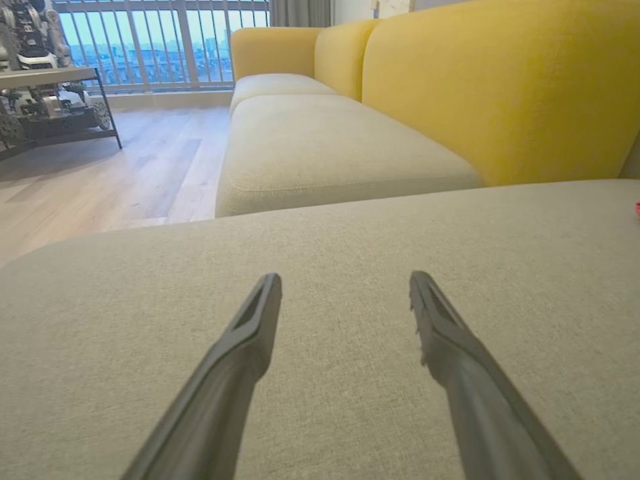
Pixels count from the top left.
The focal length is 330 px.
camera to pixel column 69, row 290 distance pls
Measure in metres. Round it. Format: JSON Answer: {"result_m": 0.30}
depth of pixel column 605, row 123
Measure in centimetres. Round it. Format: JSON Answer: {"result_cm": 60}
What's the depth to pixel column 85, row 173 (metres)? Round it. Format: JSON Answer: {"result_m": 1.71}
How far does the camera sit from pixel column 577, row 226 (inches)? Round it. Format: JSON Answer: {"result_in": 14}
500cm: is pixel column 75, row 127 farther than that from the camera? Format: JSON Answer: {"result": false}
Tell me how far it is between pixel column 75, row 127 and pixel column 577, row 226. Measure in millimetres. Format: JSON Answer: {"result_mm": 2928}
